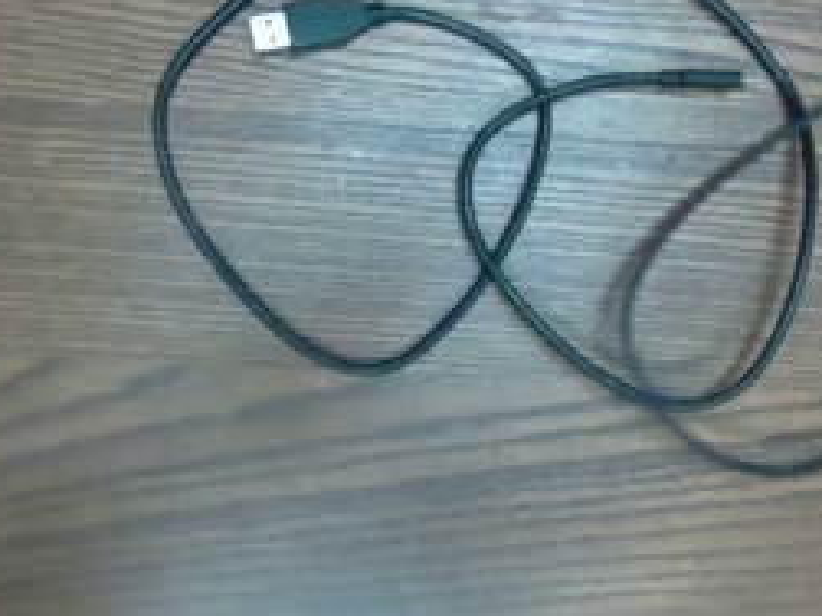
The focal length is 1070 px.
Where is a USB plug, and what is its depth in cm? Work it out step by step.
Location: (316, 24)
Endpoints: (250, 34), (386, 12)
Apparent size = sqrt((386 - 250)^2 + (34 - 12)^2) = 138 px
True size: about 4.8 cm
Depth = focal length * true size / apparent size = 1070 * 4.8 / 138 = 37.2 cm
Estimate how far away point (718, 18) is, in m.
0.391
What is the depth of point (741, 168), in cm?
39.9
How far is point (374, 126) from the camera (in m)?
0.384
